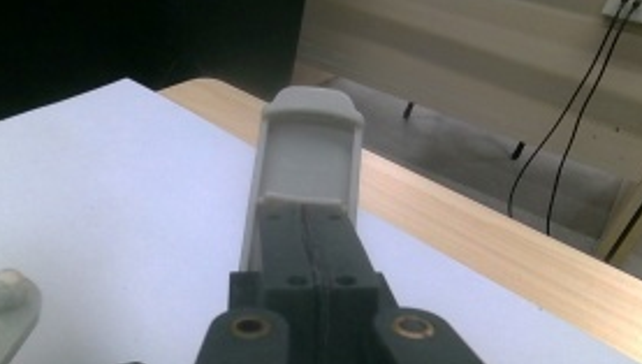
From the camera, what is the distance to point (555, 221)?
1.63 meters

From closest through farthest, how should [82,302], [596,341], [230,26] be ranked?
1. [82,302]
2. [596,341]
3. [230,26]

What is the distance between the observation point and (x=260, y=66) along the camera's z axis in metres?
1.26

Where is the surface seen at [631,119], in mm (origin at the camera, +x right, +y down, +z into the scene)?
(716, -142, 1286)

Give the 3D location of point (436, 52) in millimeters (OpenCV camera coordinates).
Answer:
(307, -350, 1445)

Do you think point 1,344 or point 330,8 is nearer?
point 1,344

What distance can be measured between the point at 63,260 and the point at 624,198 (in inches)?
59.38

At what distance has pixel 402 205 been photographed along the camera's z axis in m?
0.40

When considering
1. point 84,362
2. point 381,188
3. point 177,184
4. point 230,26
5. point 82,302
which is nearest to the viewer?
point 84,362

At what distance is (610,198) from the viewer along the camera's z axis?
1760mm

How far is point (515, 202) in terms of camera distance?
167.1cm

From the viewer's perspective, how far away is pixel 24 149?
359 millimetres

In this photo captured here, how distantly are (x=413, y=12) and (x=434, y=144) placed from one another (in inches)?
24.03

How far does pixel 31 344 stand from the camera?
0.739ft

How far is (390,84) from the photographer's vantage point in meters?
1.57

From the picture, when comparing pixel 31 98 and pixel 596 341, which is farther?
pixel 31 98

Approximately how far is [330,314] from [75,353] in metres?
0.20

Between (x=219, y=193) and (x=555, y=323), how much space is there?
0.22m

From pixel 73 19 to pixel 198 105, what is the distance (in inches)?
15.02

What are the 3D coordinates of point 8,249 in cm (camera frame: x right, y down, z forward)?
(-18.4, 3.9, 27.4)

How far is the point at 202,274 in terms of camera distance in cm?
28.1

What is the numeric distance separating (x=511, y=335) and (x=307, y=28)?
146.3cm

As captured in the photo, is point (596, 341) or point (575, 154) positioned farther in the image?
point (575, 154)
